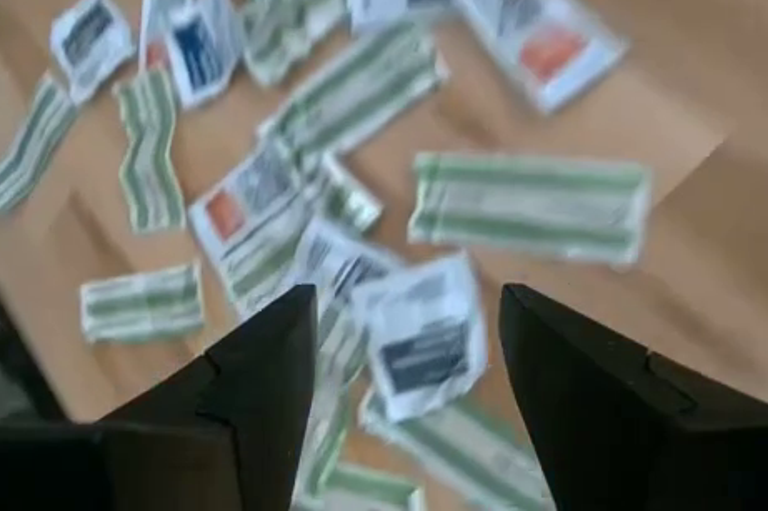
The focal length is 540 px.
### If a horizontal line sweeps up the photo from its bottom edge, which would it touch first, the green-and-white strip or the white sachet near (417, 333)?
the white sachet

### Trimming the picture strip by strip from its bottom, does the white sachet near (417, 333) survive longer than the green-and-white strip?
no

### If I flick the green-and-white strip sideways toward whichever left-or-right border of the image is farthest, does it go left or right?
left

